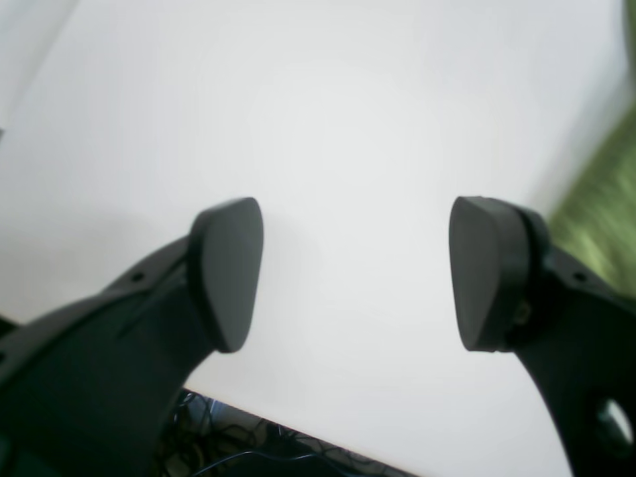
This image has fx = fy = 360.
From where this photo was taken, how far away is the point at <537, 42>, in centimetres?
Approximately 19.0 cm.
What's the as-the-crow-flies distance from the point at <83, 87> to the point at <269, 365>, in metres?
Around 0.232 m, point to point.
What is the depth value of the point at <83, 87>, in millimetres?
The camera is 271 mm from the point at <83, 87>.
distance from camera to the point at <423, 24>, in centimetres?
It's roughly 21.4 cm from the lens.
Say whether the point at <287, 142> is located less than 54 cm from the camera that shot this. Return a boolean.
true
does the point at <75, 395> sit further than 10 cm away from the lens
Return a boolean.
false
